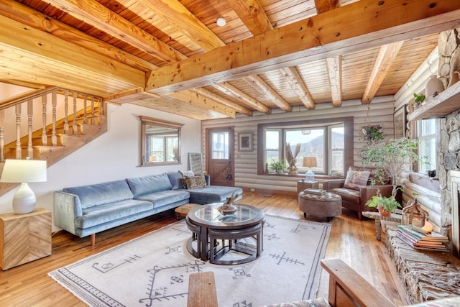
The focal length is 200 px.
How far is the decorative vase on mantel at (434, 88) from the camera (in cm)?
197.9
